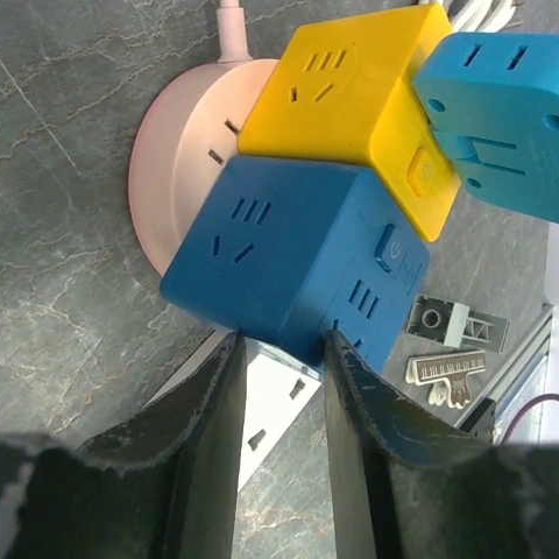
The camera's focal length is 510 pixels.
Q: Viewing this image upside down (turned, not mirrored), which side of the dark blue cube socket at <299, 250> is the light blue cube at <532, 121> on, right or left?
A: Left.
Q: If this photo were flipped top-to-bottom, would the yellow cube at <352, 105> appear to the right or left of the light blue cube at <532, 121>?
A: Left.
